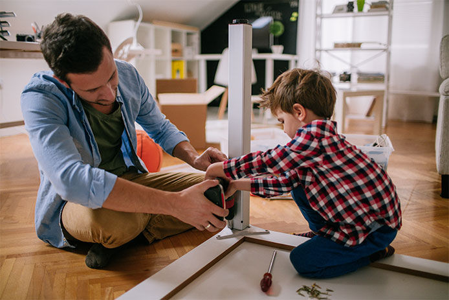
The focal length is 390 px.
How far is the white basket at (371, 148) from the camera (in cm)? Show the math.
Edge pixels: (343, 134), (387, 168)
Actual span across the line of sight ~ 22.0 cm
Apparent span = sqrt((387 - 343)**2 + (168 - 134)**2) = 56 px
Distance = focal length * actual span / apparent span = 390 * 22.0 / 56 = 153.2 cm
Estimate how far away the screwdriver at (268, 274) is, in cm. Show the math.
Edge pixels: (274, 250), (265, 293)
Actual span across the line of sight ~ 10.1 cm
Apparent span = sqrt((274 - 265)**2 + (293 - 250)**2) = 44 px
Distance = focal length * actual span / apparent span = 390 * 10.1 / 44 = 89.5 cm
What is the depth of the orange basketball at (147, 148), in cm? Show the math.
Edge pixels: (136, 130), (160, 168)
Actual span across the line of sight ~ 20.5 cm
Apparent span = sqrt((160 - 136)**2 + (168 - 130)**2) = 45 px
Distance = focal length * actual span / apparent span = 390 * 20.5 / 45 = 177.7 cm
